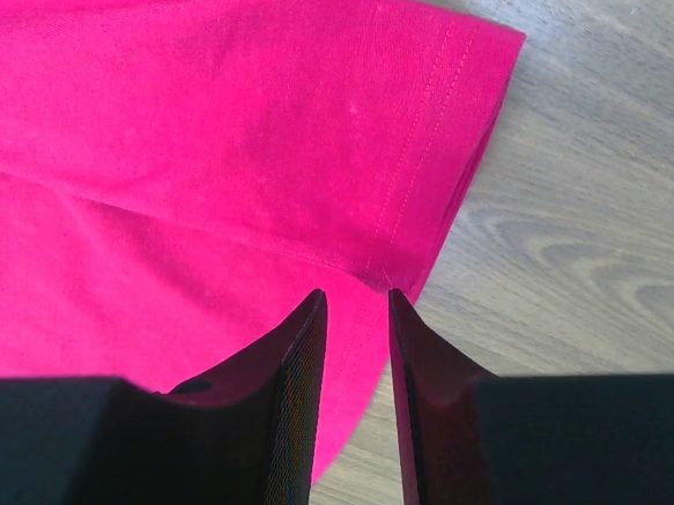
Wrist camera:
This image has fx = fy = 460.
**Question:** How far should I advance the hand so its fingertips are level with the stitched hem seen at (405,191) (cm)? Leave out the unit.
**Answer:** 4.5

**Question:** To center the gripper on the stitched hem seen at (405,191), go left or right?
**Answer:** right

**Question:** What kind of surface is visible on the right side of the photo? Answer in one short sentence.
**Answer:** It is a greyish surface with a wood-grain pattern.

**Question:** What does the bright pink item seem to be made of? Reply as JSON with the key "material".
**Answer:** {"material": "fabric"}

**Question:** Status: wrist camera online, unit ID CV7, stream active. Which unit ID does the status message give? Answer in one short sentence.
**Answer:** The unit ID is CV7.

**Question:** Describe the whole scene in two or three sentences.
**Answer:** A bright pink piece of fabric, partly folded over itself, lies on a grey wood-grain surface. Two dark gripper jaws reach in from the bottom of the view, on either side of the area just below the fold's corner.

